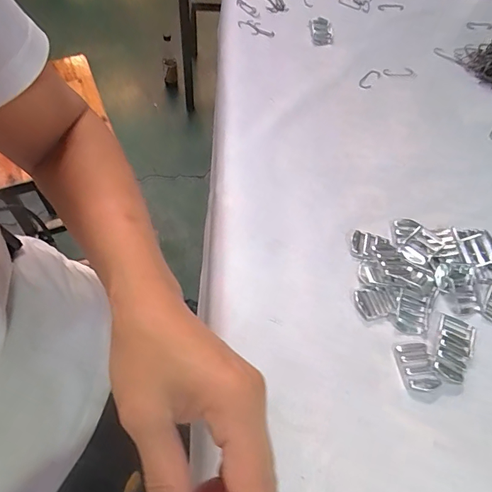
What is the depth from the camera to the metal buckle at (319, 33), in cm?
60.2
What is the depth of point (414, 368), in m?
0.347
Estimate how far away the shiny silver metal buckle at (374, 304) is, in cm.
38.0
